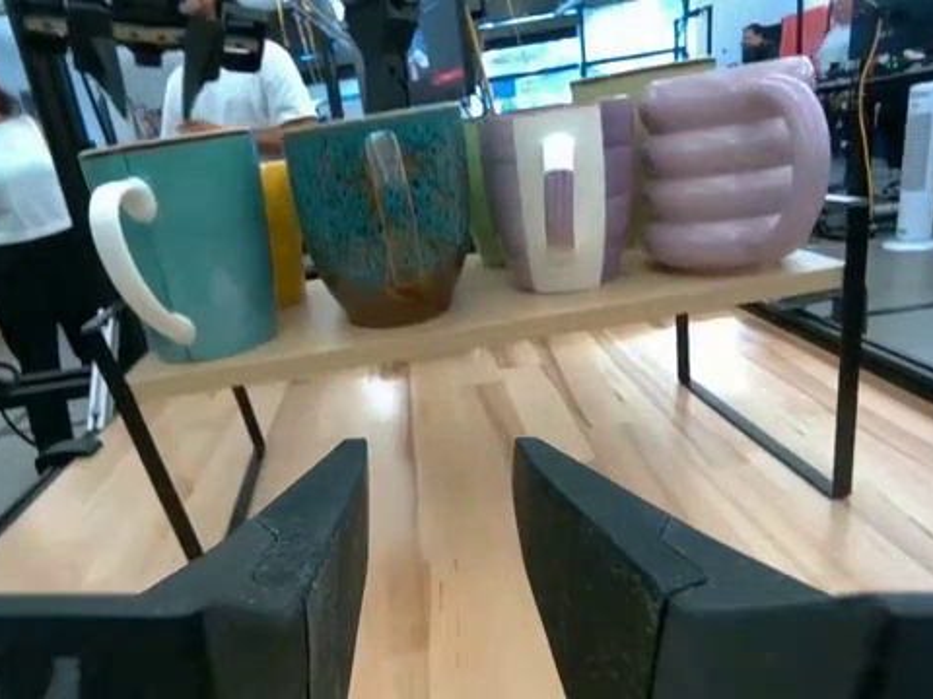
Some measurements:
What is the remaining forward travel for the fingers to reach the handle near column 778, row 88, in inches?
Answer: Approx. 9.1 in.
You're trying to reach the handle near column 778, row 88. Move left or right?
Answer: Right.
